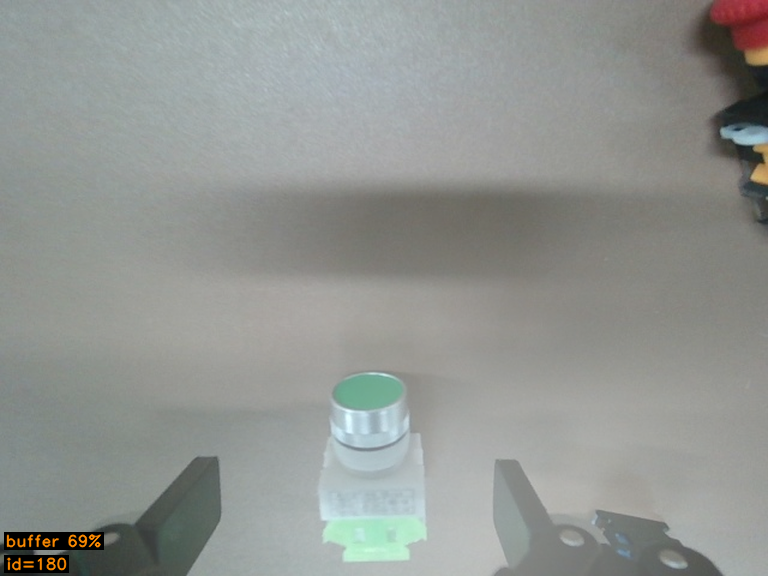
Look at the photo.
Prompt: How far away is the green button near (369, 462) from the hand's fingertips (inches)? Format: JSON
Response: {"estimate_in": 0.2}

